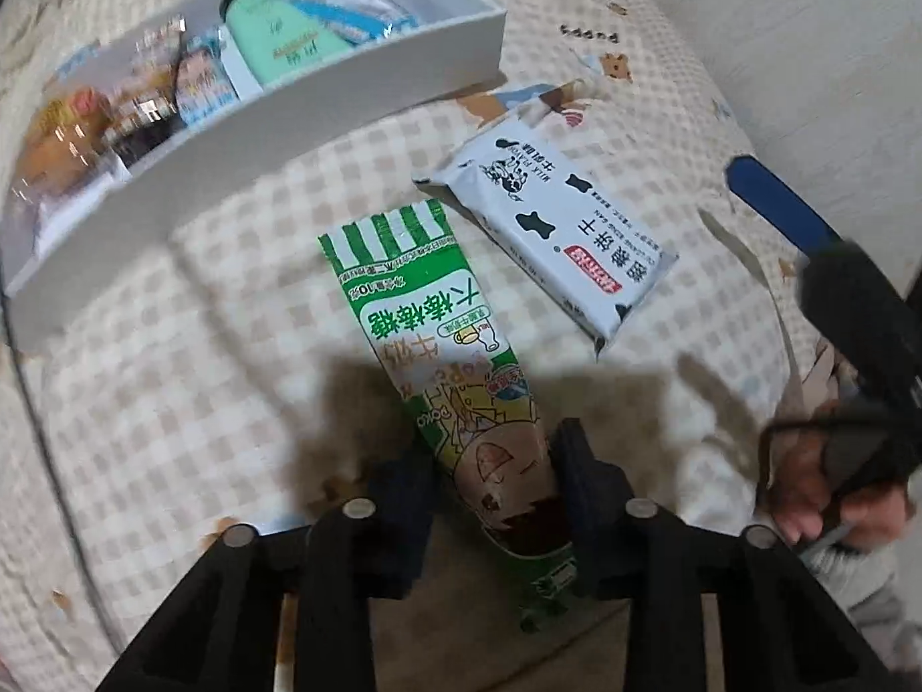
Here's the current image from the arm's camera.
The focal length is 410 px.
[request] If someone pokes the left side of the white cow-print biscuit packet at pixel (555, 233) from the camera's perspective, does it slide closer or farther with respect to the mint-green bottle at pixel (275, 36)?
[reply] farther
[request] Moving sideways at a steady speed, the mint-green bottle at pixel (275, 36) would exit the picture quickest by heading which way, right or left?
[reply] left
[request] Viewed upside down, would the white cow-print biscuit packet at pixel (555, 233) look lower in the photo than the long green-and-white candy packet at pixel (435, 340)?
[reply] yes
